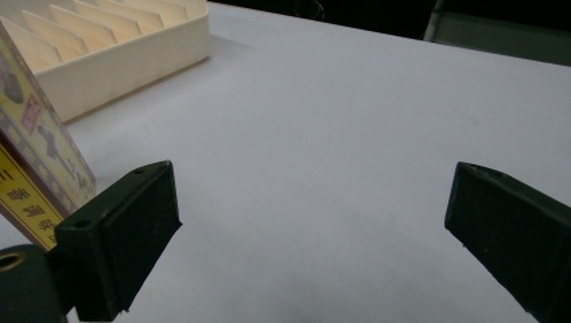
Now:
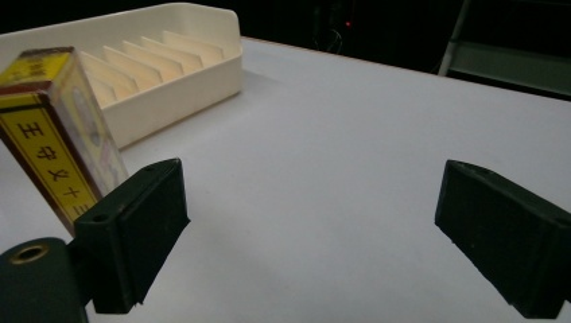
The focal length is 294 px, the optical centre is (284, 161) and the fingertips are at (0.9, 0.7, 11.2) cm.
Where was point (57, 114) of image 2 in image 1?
out of view
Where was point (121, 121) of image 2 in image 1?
[70, 87]
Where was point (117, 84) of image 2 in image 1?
[62, 43]
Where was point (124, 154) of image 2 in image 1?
[75, 124]
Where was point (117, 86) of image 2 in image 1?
[62, 46]
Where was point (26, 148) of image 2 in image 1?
out of view
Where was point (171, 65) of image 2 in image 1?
[126, 24]
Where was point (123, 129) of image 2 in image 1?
[73, 97]
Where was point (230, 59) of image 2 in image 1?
[195, 19]
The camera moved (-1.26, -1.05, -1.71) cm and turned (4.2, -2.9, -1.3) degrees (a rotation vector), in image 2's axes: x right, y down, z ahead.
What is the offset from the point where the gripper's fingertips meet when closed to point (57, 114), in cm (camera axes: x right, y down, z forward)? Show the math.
Same point in image 1: out of view, so can't triangulate
Depth by eye ≈ 11.6 cm
Right of the camera ≈ -9.1 cm
Down from the camera ≈ -1.9 cm
From the fingertips = (right, down, depth) − fingertips = (-9.1, -1.9, 11.6) − (0.9, 0.7, 11.2) = (-10.0, -2.6, 0.4) cm
Is that point where the fingertips would close? no
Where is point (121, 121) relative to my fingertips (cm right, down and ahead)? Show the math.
Same point in image 1: (70, 87)
Lens distortion: small
With the camera's turn undone = (70, 87) rotated by (-4.2, 2.9, 1.3) degrees = (96, 107)
Shift in x = 96 − 121 = -25 px
Pixels from centre = 96 − 284 = -188 px
Depth = (focal length × move right − pixels from centre × move ahead) ÷ shift = (294 × (-1.26) − (-188) × (-1.71)) ÷ (-25) = (-370.44 − 321.48) ÷ (-25) = -691.92 ÷ (-25) = 27.7 cm
Right of the camera ≈ -15.6 cm
Down from the camera ≈ -3.7 cm
From the fingertips = (right, down, depth) − fingertips = (-15.6, -3.7, 27.7) − (0.9, 0.7, 11.2) = (-16.5, -4.4, 16.5) cm
Is that point where the fingertips would close? no
